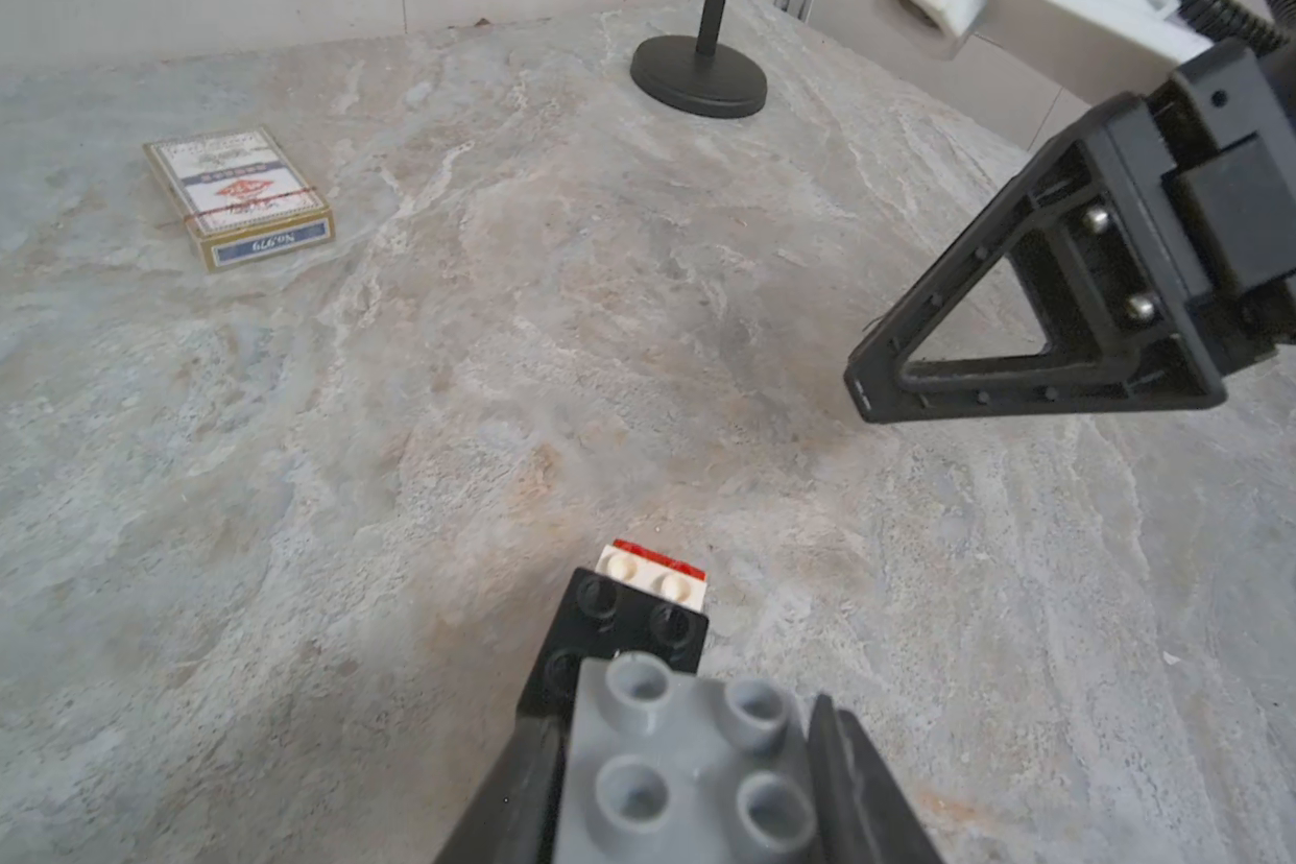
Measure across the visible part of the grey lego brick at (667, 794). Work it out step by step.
Real size ≈ 2.7 cm
Opposite edges: (562, 794), (809, 794)
Size in the image = 809 − 562 = 247 px
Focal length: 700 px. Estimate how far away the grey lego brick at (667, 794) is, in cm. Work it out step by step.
Depth = focal length × real size ÷ size in the image = 700 × 2.7 ÷ 247 = 7.7 cm
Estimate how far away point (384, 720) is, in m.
0.203
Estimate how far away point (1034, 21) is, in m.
0.189
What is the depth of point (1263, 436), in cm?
38.5
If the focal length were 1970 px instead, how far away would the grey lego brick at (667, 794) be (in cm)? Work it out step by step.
Depth = focal length × real size ÷ size in the image = 1970 × 2.7 ÷ 247 = 21.5 cm
